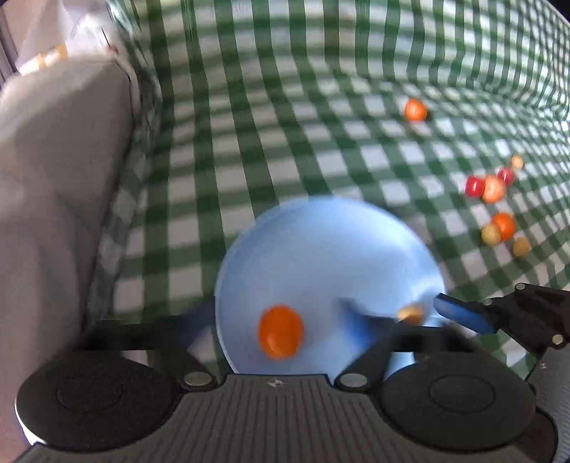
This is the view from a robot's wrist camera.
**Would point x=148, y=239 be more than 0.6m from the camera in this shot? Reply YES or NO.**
NO

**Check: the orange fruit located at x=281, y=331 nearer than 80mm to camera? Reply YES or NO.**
NO

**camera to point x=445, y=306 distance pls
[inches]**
6.3in

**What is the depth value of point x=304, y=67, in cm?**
39.1cm

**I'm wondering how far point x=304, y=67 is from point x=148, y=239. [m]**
0.375m

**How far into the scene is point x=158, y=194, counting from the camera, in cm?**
28.3cm

